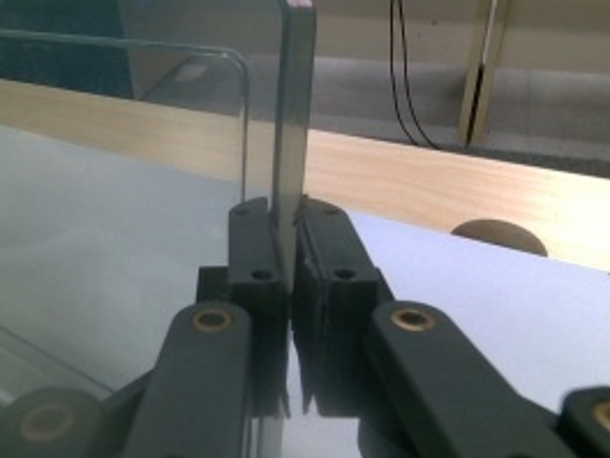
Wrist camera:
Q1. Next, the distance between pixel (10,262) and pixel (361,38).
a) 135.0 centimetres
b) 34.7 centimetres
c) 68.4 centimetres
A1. a) 135.0 centimetres

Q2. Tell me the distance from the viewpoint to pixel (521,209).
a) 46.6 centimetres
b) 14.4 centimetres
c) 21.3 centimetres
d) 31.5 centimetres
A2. d) 31.5 centimetres

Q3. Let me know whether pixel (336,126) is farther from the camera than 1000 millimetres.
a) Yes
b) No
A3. a) Yes

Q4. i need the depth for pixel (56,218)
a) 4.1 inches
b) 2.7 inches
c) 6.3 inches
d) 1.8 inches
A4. c) 6.3 inches

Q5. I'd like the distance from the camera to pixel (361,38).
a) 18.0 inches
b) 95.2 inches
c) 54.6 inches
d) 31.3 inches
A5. c) 54.6 inches

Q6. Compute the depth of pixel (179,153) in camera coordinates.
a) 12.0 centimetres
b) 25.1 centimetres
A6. a) 12.0 centimetres

